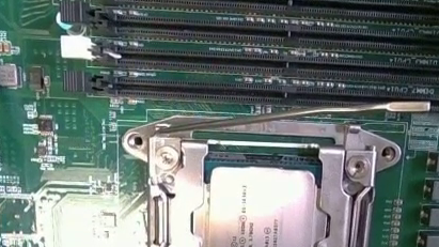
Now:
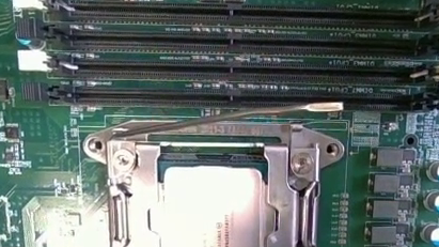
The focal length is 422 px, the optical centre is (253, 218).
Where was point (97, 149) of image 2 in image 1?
[137, 145]
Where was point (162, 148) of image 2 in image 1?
[210, 146]
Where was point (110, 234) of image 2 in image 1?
[148, 237]
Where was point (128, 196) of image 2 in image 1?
[170, 196]
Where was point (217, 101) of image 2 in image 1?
[269, 97]
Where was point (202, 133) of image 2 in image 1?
[251, 131]
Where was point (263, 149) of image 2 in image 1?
[317, 150]
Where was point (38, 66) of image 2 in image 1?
[82, 54]
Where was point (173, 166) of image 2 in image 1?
[220, 166]
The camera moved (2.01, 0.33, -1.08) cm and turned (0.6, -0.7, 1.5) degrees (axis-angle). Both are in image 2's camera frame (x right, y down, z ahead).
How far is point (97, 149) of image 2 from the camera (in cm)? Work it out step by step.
Same point in image 1: (137, 145)
Lens distortion: small
With the camera's turn undone = (137, 145) rotated by (-0.6, 0.7, -1.5) degrees = (141, 153)
Disparity in x = 141 − 97 = 44 px
Pixels from centre = 141 − 253 = -112 px
Depth = (focal length × move right − pixels from centre × move ahead) ÷ disparity = (422 × 2.01 − (-112) × (-1.08)) ÷ 44 = (848.22 − 120.96) ÷ 44 = 727.26 ÷ 44 = 16.5 cm
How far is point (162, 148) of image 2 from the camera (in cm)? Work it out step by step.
Same point in image 1: (210, 146)
Lens distortion: small
With the camera's turn undone = (210, 146) rotated by (-0.6, 0.7, -1.5) degrees = (213, 152)
Disparity in x = 213 − 162 = 51 px
Pixels from centre = 213 − 253 = -40 px
Depth = (focal length × move right − pixels from centre × move ahead) ÷ disparity = (422 × 2.01 − (-40) × (-1.08)) ÷ 51 = (848.22 − 43.2) ÷ 51 = 805.02 ÷ 51 = 15.8 cm
